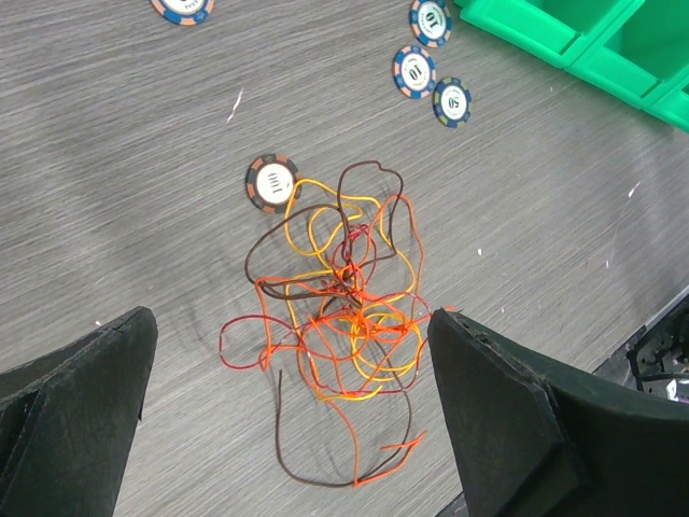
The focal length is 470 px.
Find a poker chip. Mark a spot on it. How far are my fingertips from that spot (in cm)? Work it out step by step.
Where the fingertips would meet: pixel (297, 317), depth ≈ 14.9 cm
Poker chip: pixel (413, 64), depth ≈ 35.9 cm
Forward = object depth - fingertip depth = 35.9 - 14.9 = 21.0 cm
Right of the fingertips ≈ 8.5 cm
Down from the fingertips ≈ -17.0 cm
Distance = sqrt(forward^2 + right^2 + down^2) = sqrt(21.0^2 + 8.5^2 + (-17.0)^2) = 28.3 cm
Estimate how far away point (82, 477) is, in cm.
9.6
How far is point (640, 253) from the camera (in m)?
0.514
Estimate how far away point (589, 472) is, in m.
0.069
